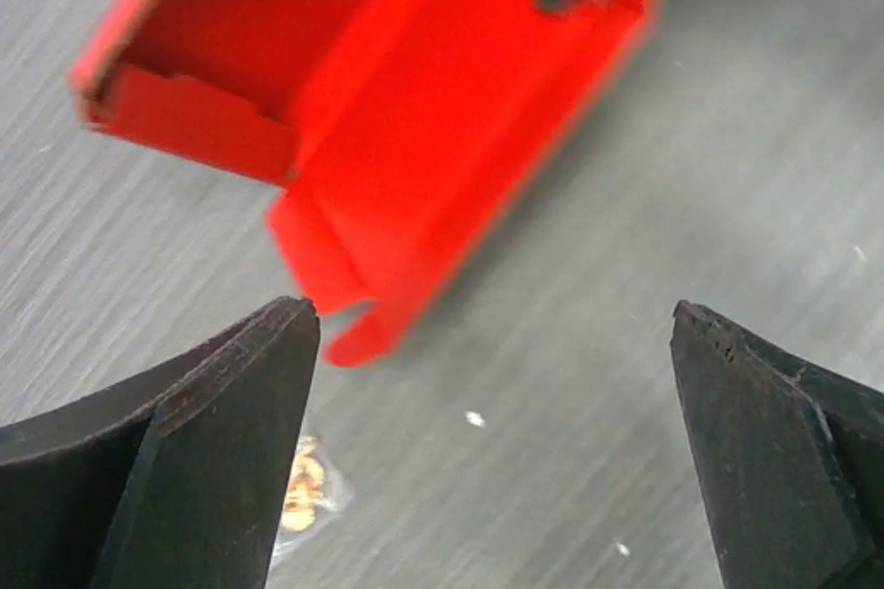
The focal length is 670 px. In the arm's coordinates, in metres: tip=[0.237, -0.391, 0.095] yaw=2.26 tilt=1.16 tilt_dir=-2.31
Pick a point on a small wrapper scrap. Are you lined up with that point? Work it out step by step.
Small wrapper scrap: at (309, 484)
Spot straight below the gripper: (573, 348)
Gap right in the picture ≈ -0.099 m
Gap up in the picture ≈ -0.045 m
Picture right, in the arm's axes = (cos(yaw), sin(yaw)) = (cos(2.26), sin(2.26)) = (-0.636, 0.772)
Picture up, in the arm's axes = (-sin(yaw), cos(yaw)) = (-0.772, -0.636)
Move = gap right · picture right + gap up · picture up = -0.099 · (-0.636, 0.772) + (-0.045) · (-0.772, -0.636) = (0.098, -0.048) m
Goal = tip + move = (0.237, -0.391) + (0.098, -0.048) = (0.335, -0.439) m
Distance to move = √(0.098² + (-0.048)²) = 0.109 m
Lined up (within 0.02 m)? 0.109 ≥ 0.02, so no
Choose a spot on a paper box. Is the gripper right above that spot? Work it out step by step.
Paper box: at (389, 45)
Spot straight below the gripper: (573, 348)
Gap right in the picture ≈ -0.061 m
Gap up in the picture ≈ 0.111 m
Picture right, in the arm's axes = (cos(yaw), sin(yaw)) = (cos(2.26), sin(2.26)) = (-0.636, 0.772)
Picture up, in the arm's axes = (-sin(yaw), cos(yaw)) = (-0.772, -0.636)
Move = gap right · picture right + gap up · picture up = -0.061 · (-0.636, 0.772) + 0.111 · (-0.772, -0.636) = (-0.047, -0.118) m
Goal = tip + move = (0.237, -0.391) + (-0.047, -0.118) = (0.190, -0.509) m
Distance to move = √((-0.047)² + (-0.118)²) = 0.127 m
Lined up (within 0.02 m)? 0.127 ≥ 0.02, so no
